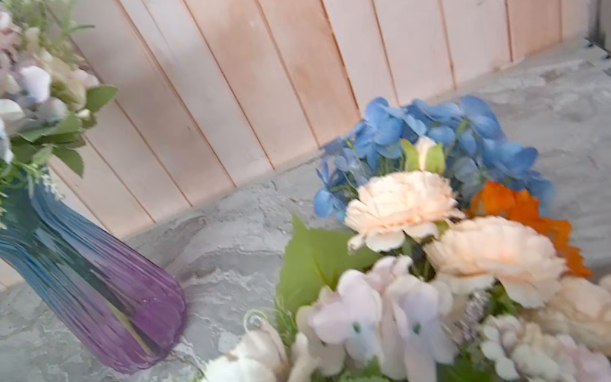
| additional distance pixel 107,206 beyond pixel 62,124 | 35.2 cm. |
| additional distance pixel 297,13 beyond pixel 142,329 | 7.6 cm. |
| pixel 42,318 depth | 55.5 cm. |
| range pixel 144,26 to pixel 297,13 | 17.7 cm. |
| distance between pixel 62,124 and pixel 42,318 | 44.8 cm. |
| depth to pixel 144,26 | 45.2 cm. |
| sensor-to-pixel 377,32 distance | 46.7 cm. |
